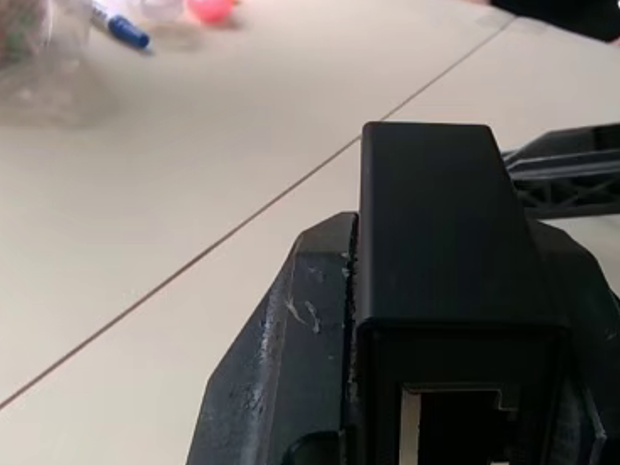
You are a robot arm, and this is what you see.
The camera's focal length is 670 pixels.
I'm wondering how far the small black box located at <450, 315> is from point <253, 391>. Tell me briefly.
Somewhere around 0.8 in.

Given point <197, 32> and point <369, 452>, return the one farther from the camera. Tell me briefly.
Point <197, 32>.

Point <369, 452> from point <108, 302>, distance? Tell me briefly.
7.8 in or so.

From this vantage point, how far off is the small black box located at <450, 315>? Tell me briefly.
Around 2.4 in.

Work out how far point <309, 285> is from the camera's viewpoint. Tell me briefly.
I'd say 2.8 in.

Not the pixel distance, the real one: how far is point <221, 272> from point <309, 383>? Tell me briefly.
Best guess: 8.3 in.

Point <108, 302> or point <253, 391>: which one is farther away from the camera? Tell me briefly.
Point <108, 302> sits farther back.

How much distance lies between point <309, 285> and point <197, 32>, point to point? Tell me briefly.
approx 17.2 in

